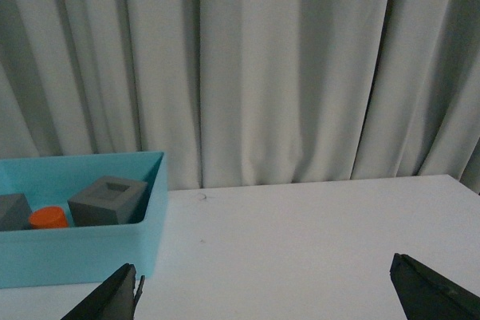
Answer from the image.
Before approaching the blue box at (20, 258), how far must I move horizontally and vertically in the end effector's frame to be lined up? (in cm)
left 28.2 centimeters; down 21.4 centimeters
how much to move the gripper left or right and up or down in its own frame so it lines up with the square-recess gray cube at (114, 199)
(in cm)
left 18.4 centimeters; down 18.7 centimeters
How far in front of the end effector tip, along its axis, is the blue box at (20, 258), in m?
0.244 meters
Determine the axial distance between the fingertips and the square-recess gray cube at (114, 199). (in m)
0.352 meters
